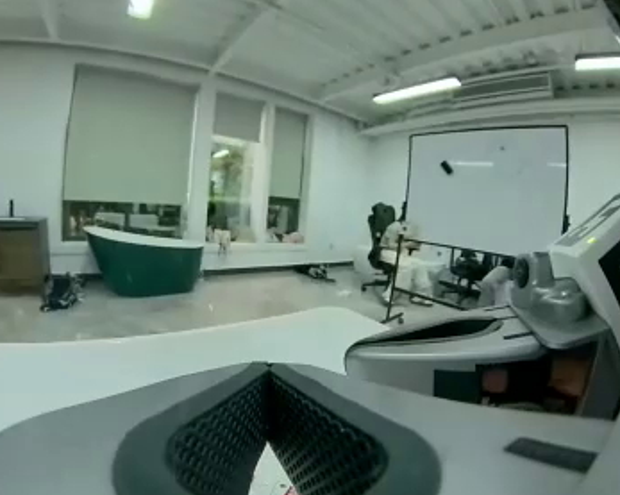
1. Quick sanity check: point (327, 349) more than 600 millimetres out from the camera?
yes
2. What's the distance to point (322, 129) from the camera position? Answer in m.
4.210 metres.
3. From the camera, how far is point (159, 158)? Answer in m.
2.864 metres from the camera.
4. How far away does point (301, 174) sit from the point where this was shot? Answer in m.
Around 4.244 metres.
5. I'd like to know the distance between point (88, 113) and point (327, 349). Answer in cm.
Close to 334.1 centimetres.
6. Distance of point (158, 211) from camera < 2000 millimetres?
no
